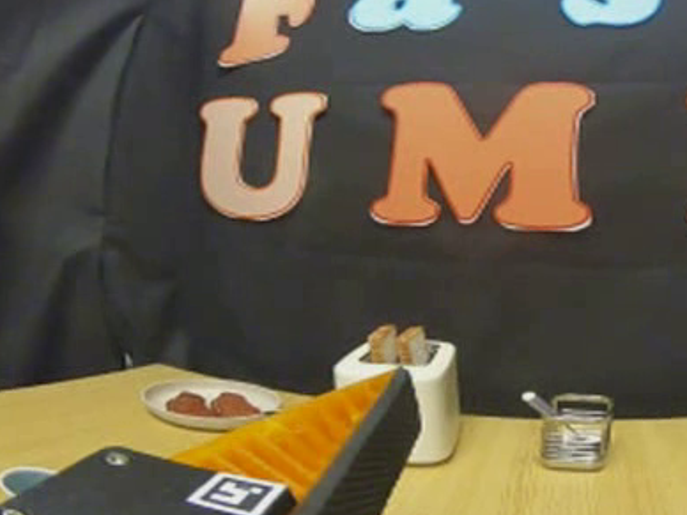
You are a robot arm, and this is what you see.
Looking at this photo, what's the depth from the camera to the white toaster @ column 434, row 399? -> 635 mm
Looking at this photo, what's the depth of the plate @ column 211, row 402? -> 915 mm
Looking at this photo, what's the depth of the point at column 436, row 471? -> 660 mm
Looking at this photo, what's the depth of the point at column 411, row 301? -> 963 mm
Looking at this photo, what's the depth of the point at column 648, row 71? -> 773 mm
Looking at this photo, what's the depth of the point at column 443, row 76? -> 928 mm
